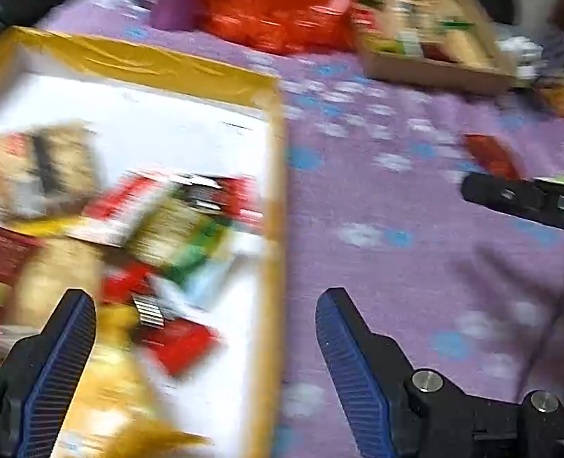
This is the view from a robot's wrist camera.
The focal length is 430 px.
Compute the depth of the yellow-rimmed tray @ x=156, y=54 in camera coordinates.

31.0 cm

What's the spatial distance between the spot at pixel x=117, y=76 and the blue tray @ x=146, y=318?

I don't see the blue tray anywhere in the frame.

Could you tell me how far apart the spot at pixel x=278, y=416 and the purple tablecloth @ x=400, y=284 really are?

12.2 cm

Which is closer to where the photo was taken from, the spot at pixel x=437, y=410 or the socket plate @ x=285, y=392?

This photo doesn't show any socket plate.

